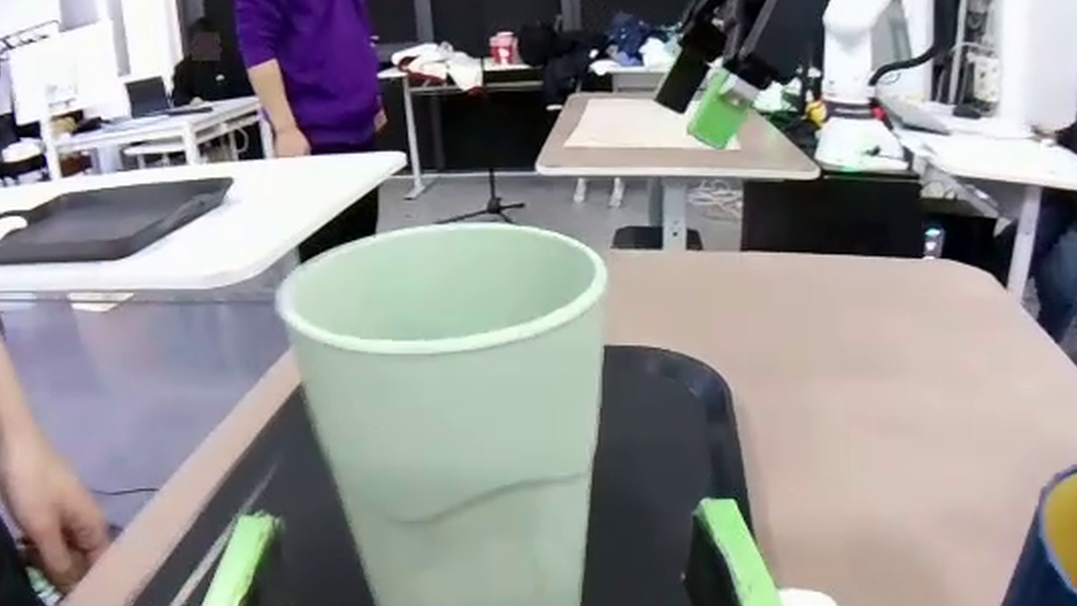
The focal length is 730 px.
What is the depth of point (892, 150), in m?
1.455
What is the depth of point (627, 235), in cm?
223.0
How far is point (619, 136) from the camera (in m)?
1.749
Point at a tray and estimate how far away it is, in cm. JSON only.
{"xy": [114, 221], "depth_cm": 89.7}
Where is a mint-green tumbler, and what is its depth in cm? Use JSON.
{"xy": [496, 372], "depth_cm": 16.2}
